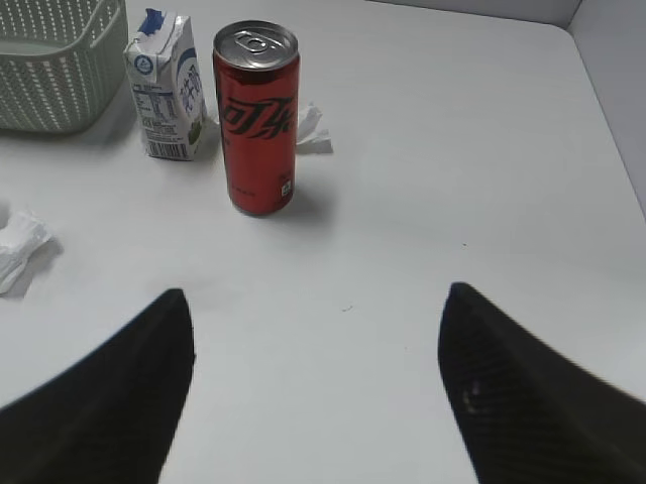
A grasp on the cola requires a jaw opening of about 5.4 cm.
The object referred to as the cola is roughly 15.0 cm long.
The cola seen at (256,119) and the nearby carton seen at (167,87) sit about 9.5 cm from each other.
